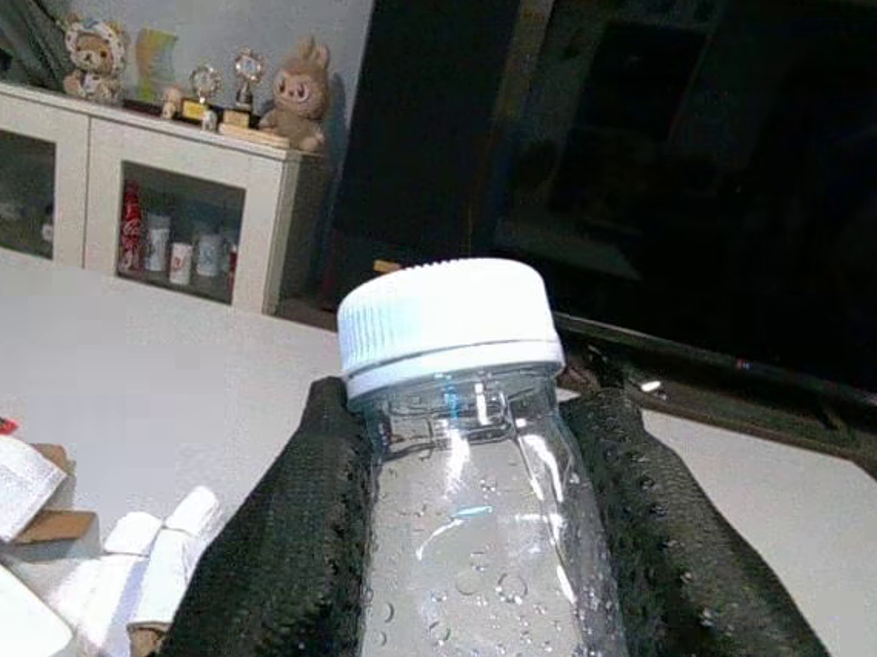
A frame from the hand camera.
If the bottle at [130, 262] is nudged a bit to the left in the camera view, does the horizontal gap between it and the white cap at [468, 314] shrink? no
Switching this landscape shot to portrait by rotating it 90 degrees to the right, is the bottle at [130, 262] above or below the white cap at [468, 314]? above
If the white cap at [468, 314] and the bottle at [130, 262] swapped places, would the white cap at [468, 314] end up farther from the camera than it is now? yes
